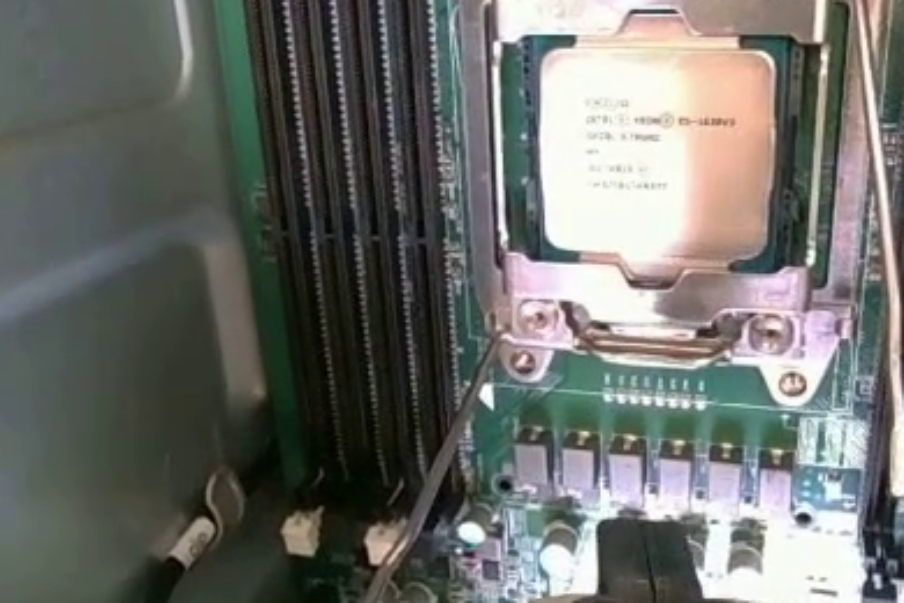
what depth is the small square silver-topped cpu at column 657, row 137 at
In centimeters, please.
Approximately 16.7 centimeters.
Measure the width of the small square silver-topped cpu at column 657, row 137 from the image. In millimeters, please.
My estimate is 43 millimeters.
